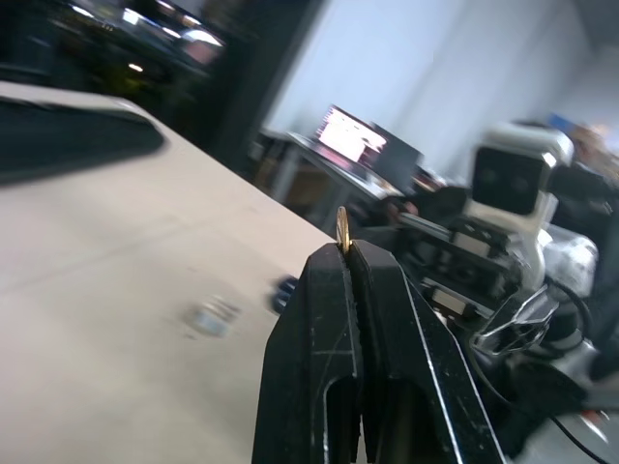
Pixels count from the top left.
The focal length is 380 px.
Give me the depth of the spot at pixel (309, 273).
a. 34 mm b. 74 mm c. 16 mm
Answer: b
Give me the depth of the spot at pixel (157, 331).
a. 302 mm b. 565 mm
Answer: a
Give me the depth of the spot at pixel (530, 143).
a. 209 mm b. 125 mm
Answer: a
